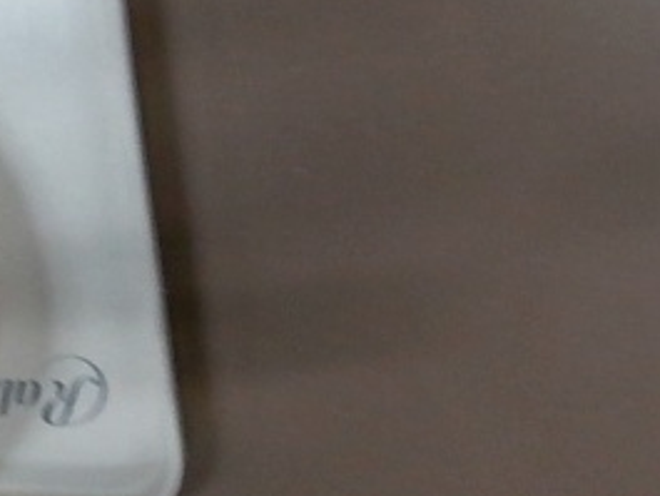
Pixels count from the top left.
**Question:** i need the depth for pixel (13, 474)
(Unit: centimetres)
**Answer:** 35.3cm

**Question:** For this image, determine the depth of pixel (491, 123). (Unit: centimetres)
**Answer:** 28.5cm

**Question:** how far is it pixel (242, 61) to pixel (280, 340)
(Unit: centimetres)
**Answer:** 9.3cm

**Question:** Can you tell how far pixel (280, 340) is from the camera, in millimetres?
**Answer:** 321mm

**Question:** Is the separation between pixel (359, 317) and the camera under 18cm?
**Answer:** nope

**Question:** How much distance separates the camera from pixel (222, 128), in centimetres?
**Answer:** 30.0cm

